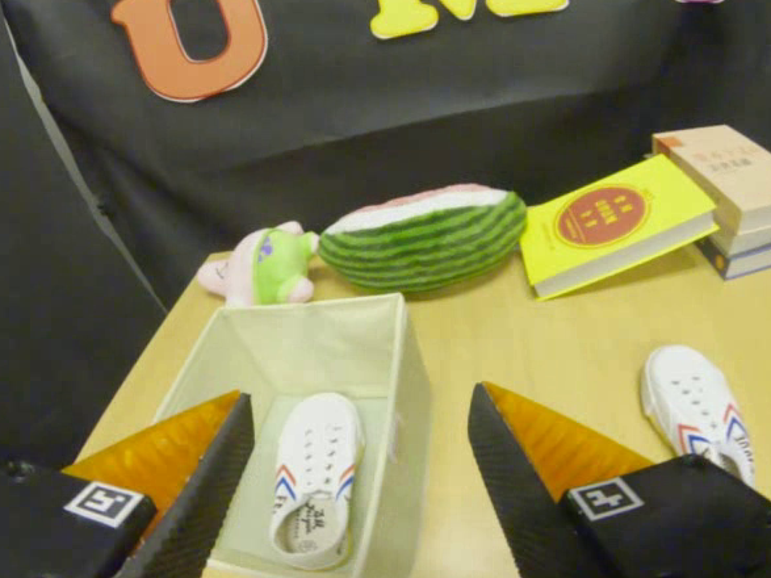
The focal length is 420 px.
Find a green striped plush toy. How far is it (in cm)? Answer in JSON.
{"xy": [413, 244], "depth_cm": 52.4}
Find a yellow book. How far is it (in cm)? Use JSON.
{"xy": [635, 214], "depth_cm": 48.6}
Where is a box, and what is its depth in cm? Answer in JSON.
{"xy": [289, 352], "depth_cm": 39.9}
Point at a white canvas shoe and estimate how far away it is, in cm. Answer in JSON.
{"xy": [319, 448], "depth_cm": 33.4}
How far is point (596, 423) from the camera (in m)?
0.328
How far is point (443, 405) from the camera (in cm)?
40.9
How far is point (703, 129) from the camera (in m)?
0.557
